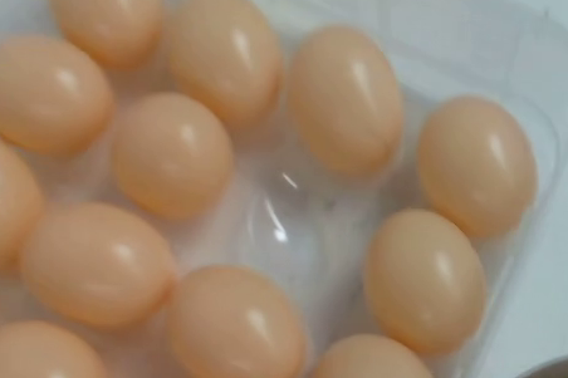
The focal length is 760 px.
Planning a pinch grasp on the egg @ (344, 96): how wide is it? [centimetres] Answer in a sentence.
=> I'd estimate 4.3 centimetres.
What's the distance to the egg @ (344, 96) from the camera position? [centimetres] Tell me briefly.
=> Roughly 28.4 centimetres.
